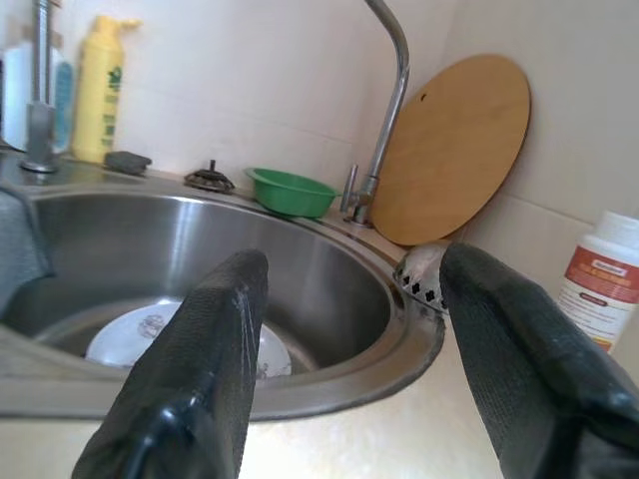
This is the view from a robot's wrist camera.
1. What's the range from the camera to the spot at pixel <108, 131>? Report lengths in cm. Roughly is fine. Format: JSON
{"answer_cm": 56}
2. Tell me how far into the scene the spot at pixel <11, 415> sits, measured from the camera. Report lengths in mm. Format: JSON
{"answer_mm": 158}
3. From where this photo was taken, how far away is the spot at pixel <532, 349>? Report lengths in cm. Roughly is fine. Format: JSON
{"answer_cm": 6}
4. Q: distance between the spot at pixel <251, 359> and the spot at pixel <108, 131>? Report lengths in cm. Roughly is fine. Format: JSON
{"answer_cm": 58}
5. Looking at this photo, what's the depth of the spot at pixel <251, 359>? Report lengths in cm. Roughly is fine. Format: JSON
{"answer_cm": 8}
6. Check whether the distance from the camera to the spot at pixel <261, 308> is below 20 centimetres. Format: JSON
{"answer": true}
